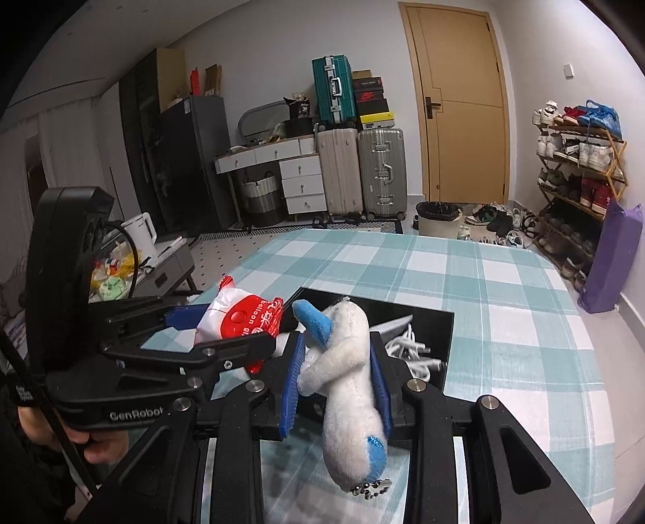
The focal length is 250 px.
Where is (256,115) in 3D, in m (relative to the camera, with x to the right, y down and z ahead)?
(-0.781, -1.634, 1.989)

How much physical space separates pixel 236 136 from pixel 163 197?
1.13 metres

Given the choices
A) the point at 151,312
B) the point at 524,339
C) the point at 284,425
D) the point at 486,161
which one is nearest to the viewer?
the point at 284,425

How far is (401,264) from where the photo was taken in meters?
0.47

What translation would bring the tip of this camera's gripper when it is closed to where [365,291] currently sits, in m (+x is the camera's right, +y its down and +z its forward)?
(0.050, -0.016, 0.278)

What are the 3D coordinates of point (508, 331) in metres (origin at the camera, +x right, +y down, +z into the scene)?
(0.246, 0.073, 0.281)

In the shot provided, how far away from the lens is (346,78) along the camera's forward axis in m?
1.48

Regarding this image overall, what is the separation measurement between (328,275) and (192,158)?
7.680 feet

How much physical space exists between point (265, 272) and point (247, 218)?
2137 mm

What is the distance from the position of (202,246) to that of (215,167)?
2.641ft

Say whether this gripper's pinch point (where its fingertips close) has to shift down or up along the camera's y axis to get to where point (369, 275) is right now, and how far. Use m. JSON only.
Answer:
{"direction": "up", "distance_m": 0.044}

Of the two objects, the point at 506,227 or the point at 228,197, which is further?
the point at 228,197

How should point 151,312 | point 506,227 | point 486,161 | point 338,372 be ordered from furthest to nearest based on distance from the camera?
point 486,161 → point 506,227 → point 151,312 → point 338,372

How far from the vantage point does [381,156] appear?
171.2 centimetres

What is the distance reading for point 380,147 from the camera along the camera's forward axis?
5.490ft

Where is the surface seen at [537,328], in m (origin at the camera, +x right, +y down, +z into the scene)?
(0.301, 0.072, 0.270)

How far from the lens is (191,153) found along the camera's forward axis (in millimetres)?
1899

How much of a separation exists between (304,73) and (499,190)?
2264 mm

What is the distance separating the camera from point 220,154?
2.12m

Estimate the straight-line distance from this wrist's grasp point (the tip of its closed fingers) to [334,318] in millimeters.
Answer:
24

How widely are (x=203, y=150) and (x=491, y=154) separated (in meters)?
2.82

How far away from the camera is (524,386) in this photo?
20.5 cm

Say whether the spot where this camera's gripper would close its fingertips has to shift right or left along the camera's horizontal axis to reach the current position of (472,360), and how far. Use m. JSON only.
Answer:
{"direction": "right", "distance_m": 0.168}

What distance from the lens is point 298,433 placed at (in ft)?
0.70

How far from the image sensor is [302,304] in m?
0.13

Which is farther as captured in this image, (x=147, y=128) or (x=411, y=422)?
(x=147, y=128)

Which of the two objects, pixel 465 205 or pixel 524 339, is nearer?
pixel 524 339
